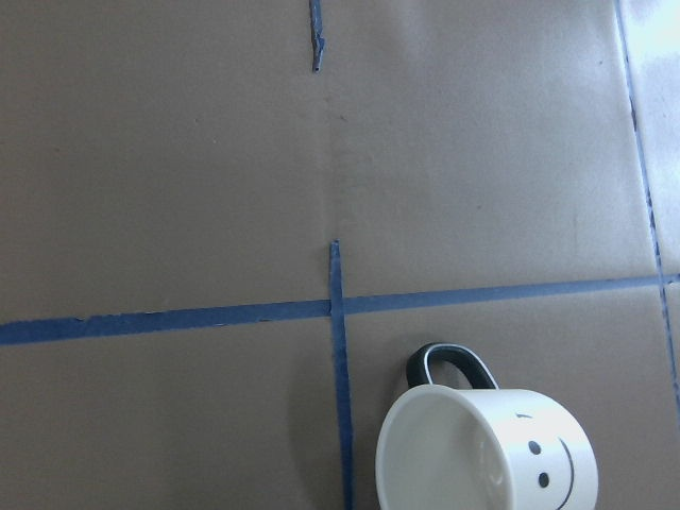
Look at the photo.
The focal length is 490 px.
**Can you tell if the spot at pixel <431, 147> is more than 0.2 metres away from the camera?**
Yes

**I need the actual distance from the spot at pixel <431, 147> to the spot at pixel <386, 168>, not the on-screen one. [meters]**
0.048 metres

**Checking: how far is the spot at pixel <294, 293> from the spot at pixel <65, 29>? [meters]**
0.171 metres

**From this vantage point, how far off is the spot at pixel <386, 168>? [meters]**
0.326 metres

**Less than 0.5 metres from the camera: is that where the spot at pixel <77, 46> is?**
Yes

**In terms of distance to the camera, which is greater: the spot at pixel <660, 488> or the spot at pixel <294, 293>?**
The spot at pixel <660, 488>

